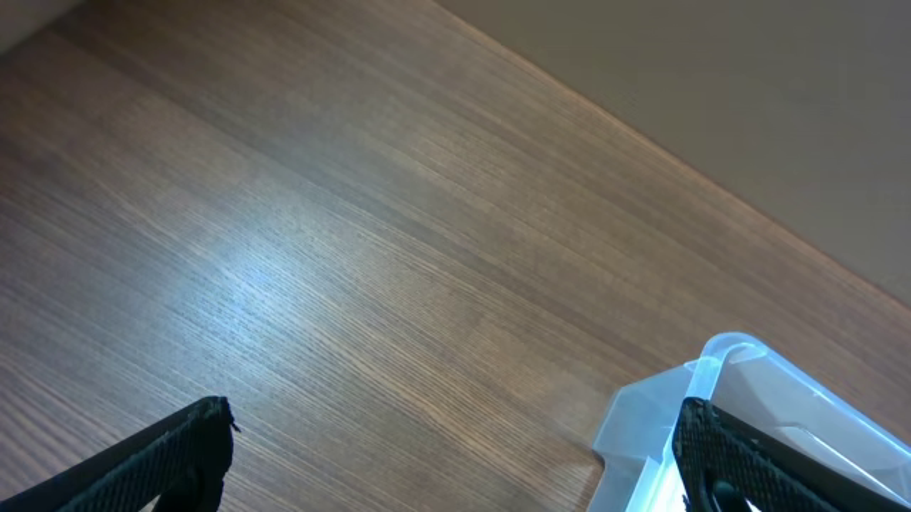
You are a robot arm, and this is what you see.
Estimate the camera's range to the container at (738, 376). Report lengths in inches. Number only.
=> 12.1
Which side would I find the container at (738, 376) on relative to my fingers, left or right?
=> right
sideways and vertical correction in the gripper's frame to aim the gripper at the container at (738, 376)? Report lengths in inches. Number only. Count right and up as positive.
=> [7.4, -5.3]
